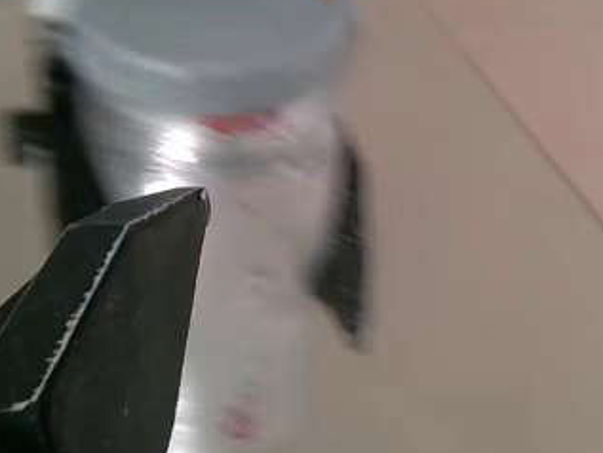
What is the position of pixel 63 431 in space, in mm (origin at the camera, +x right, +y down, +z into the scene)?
(-19, 16, 65)

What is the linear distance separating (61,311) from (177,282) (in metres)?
0.03

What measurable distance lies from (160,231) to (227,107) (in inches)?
1.70

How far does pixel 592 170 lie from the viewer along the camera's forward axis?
45.9 centimetres

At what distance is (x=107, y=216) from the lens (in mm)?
85

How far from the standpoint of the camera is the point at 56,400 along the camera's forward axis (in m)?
0.06

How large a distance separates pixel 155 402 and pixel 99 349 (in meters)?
0.02

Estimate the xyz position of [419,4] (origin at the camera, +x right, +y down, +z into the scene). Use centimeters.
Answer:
(9.6, -18.1, 60.1)

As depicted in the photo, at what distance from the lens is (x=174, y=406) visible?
0.10m

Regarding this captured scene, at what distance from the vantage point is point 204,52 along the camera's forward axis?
0.413ft

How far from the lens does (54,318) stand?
68mm

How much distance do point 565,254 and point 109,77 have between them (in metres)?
0.32

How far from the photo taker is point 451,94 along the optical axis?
507 millimetres

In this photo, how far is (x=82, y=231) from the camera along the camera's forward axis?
0.262 feet

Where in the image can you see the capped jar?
[219,221]
